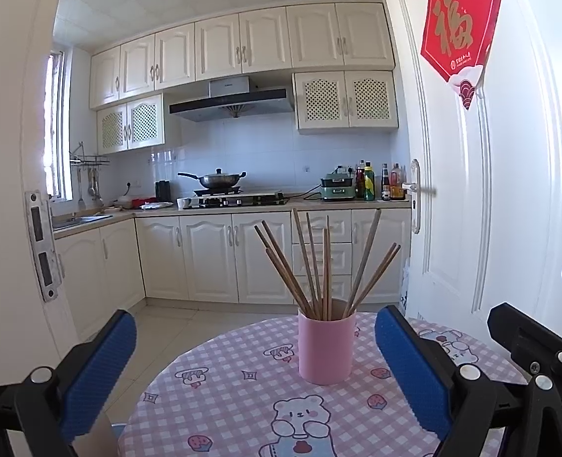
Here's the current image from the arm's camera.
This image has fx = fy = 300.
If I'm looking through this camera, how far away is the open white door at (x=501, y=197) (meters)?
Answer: 0.53 m
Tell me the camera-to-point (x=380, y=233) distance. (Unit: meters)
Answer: 1.94 m
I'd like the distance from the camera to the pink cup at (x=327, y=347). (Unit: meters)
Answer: 0.38 m
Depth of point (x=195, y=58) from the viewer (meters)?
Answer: 2.04 m
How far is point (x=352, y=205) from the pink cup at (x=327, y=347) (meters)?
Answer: 1.64 m
